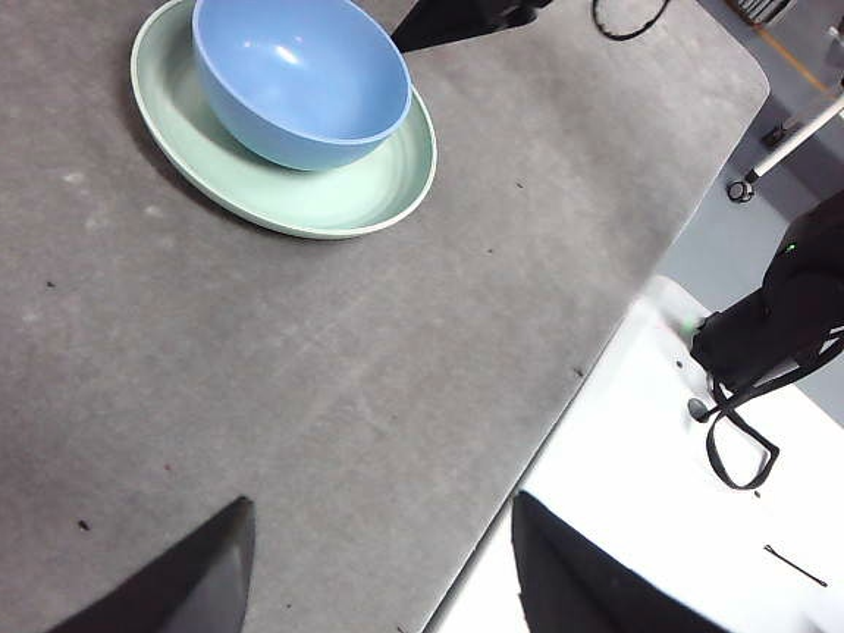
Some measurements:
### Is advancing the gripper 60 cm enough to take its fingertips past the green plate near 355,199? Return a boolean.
True

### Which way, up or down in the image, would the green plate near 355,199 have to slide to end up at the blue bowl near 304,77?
Up

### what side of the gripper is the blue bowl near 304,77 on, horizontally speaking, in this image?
Left

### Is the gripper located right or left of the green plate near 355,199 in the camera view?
Right

